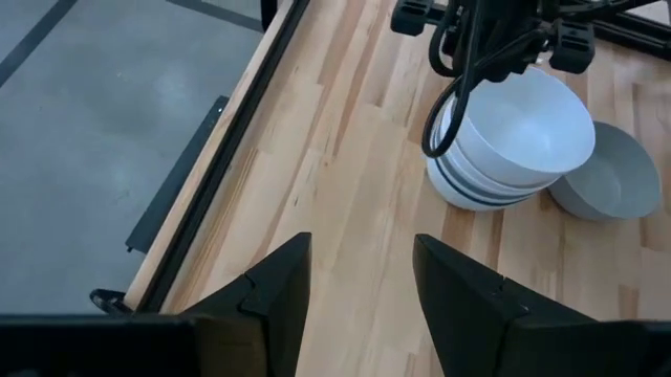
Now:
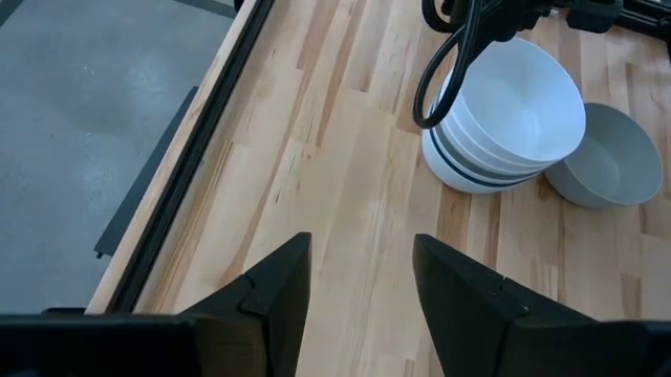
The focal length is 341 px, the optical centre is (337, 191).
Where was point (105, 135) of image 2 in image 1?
[134, 139]
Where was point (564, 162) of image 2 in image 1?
[567, 180]
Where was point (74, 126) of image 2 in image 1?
[107, 129]
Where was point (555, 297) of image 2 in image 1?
[554, 299]
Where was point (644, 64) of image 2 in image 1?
[650, 84]
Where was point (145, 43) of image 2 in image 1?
[174, 53]
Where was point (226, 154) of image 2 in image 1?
[252, 161]
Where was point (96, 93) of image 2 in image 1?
[128, 99]
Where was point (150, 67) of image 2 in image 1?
[178, 76]
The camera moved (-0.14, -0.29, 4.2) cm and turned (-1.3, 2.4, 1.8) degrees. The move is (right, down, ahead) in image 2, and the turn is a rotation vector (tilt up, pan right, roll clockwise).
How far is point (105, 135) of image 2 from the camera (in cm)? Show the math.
Match in image 1: (134, 139)
Lens distortion: small
Corrected for the turn = (134, 139) rotated by (1.3, -2.4, -1.8) degrees = (112, 136)
Disparity in x = 112 - 105 = 7 px, too small to triangulate
Depth ~ 132.5 cm
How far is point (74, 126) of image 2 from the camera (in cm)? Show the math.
Match in image 1: (107, 129)
Lens distortion: small
Corrected for the turn = (107, 129) rotated by (1.3, -2.4, -1.8) degrees = (83, 127)
Disparity in x = 83 - 74 = 9 px, too small to triangulate
Depth ~ 132.1 cm
